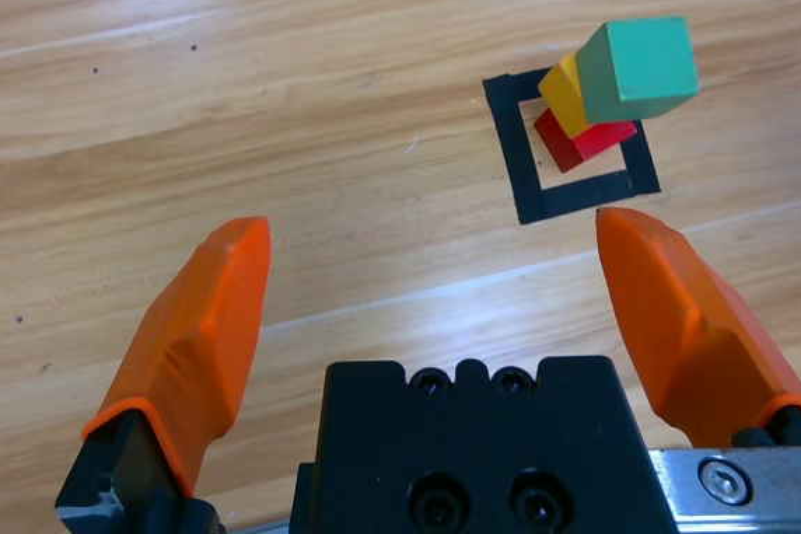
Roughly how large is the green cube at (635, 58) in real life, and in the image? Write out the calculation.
Real size ≈ 5.1 cm
Edge pixels: (630, 19), (644, 118)
Apparent size = √((644 - 630)² + (118 - 19)²) = 100 px
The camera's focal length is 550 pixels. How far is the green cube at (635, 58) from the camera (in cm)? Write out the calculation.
Distance from the camera = focal length × real size / apparent size = 550 × 5.1 / 100 = 28.1 cm
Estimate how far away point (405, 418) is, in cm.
7.3
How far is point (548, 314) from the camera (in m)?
0.360
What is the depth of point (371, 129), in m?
0.373
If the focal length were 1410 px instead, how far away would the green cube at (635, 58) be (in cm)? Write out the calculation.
Distance from the camera = focal length × real size / apparent size = 1410 × 5.1 / 100 = 71.9 cm
